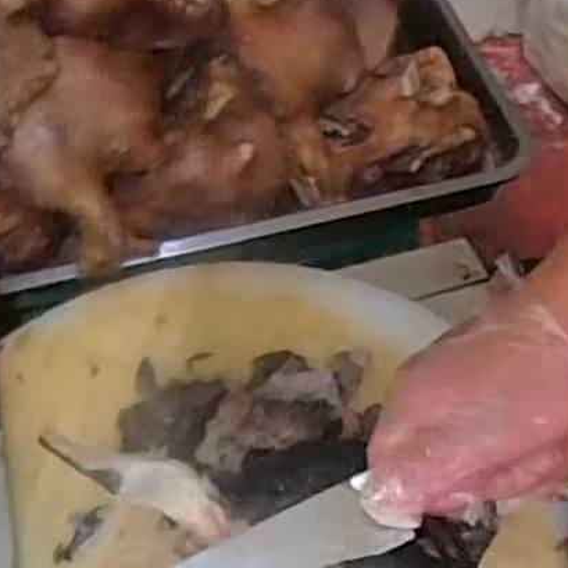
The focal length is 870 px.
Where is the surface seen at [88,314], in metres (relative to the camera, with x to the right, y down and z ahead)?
(-0.130, 0.020, 0.578)

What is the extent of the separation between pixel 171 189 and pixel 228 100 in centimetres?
7.9

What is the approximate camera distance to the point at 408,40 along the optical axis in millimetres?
782

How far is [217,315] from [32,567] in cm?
19.0

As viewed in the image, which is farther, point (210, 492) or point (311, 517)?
point (210, 492)

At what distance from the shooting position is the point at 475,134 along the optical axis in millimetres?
667

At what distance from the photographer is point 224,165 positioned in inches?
25.34

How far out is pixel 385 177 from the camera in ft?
2.203

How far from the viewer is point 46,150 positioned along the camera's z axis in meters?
0.598

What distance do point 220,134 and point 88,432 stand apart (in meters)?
0.240

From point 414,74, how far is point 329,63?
6.5 centimetres

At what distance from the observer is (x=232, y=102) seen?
0.634 metres

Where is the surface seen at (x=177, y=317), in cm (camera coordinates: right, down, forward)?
(-7.2, 2.2, 58.4)

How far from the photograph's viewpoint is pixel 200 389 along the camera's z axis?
55.7 cm

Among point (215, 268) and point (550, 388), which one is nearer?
point (550, 388)

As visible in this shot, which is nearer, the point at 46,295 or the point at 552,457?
the point at 552,457

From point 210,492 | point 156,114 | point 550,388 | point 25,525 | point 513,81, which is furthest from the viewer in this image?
point 513,81

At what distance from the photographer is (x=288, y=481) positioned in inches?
16.05

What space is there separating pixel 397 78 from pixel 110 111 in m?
0.223

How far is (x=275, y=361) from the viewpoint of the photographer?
22.19 inches

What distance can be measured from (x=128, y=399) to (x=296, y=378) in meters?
0.109

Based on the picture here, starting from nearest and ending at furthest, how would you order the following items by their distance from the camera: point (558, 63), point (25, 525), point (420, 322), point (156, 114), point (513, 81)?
point (25, 525), point (420, 322), point (156, 114), point (558, 63), point (513, 81)

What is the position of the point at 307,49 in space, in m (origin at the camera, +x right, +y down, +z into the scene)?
(0.018, -0.179, 0.653)
